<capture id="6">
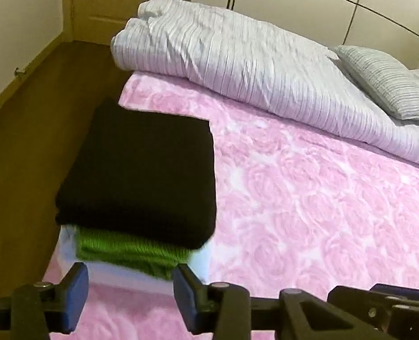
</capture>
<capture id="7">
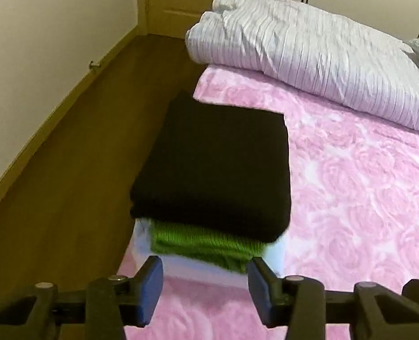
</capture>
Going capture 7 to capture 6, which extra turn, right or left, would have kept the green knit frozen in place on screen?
Left
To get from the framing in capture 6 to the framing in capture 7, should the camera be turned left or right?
Left
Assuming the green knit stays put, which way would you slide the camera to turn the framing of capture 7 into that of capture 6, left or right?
Right
